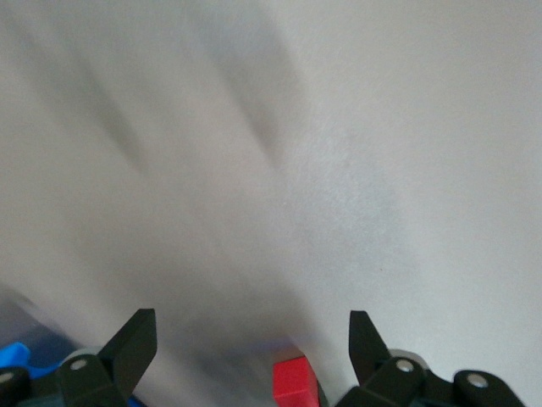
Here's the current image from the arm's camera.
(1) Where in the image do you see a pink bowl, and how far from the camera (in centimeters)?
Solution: No pink bowl visible.
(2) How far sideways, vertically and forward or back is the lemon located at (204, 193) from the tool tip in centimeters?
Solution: Not found.
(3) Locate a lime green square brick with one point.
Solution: Lime green square brick not found.
